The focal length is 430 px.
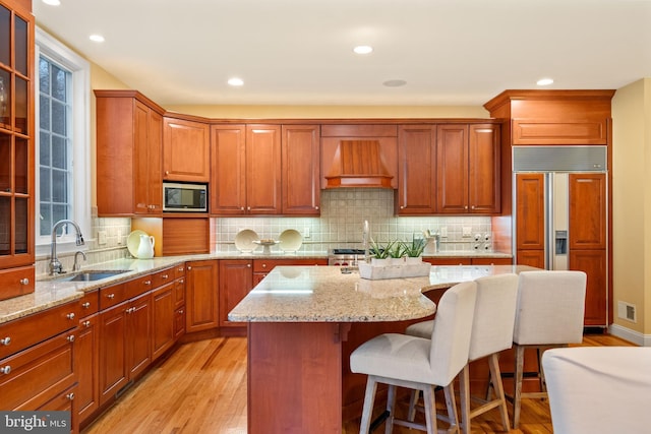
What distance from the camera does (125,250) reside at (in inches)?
172

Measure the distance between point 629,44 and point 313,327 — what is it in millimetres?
3466

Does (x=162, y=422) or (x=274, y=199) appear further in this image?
(x=274, y=199)

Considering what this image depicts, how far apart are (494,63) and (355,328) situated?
9.07 feet

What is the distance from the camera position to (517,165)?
4738 mm

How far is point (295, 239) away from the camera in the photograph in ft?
17.2

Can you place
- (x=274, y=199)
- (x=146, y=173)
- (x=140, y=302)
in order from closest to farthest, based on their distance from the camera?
1. (x=140, y=302)
2. (x=146, y=173)
3. (x=274, y=199)

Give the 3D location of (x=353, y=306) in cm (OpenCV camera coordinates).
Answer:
(13, 40, 194)

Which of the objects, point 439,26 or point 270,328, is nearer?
point 270,328

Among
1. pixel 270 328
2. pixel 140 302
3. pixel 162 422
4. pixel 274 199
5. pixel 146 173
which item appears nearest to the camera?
pixel 270 328

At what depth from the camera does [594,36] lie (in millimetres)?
3314

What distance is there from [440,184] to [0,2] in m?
4.17

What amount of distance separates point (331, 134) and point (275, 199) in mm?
993

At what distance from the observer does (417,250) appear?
2918 millimetres

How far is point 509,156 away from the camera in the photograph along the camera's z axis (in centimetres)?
482

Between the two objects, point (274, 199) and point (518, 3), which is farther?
point (274, 199)

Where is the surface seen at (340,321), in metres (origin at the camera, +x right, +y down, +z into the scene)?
(0.06, 0.44, 1.81)

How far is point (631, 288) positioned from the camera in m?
4.45

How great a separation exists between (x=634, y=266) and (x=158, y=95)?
17.6 feet

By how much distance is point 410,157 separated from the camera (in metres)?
5.02

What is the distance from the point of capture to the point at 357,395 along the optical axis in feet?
8.54

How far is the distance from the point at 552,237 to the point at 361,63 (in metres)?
2.78

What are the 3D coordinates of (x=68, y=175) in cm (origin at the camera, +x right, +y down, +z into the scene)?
(-212, -34, 357)
